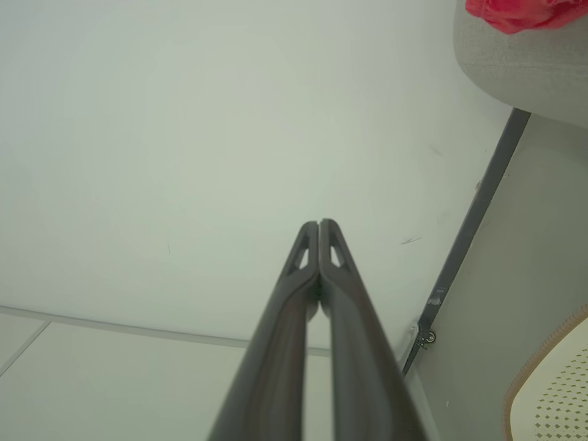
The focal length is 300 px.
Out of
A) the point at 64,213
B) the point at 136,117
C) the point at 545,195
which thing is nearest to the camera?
the point at 545,195

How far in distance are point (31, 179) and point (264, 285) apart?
2.338 ft

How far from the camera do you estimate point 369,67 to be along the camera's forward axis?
2.251ft

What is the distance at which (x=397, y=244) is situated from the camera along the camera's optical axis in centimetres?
89.9

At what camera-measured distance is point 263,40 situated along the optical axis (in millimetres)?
669

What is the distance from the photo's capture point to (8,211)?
0.884 metres

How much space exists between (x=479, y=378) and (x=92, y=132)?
3.848 ft

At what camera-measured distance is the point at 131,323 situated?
1086mm

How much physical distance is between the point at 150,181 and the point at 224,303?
0.459 meters

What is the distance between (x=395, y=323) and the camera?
3.447 feet

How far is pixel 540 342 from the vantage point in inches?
23.12

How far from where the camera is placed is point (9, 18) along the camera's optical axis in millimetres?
655

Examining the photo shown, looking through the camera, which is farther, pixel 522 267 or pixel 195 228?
pixel 195 228

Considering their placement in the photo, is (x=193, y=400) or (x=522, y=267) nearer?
(x=522, y=267)

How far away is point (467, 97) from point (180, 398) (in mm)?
1130

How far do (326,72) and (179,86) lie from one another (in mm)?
331

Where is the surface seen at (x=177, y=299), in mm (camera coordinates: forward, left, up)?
(1023, 393, -267)

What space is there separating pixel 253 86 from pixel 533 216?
0.703 meters

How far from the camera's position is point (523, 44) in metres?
0.282

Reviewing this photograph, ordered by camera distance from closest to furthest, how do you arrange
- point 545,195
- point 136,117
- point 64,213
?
point 545,195, point 136,117, point 64,213

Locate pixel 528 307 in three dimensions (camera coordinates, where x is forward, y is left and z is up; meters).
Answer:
(0.635, -0.523, -0.194)

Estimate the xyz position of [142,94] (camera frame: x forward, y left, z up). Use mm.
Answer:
(724, 346, 288)

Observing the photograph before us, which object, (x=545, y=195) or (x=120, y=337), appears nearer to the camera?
(x=545, y=195)
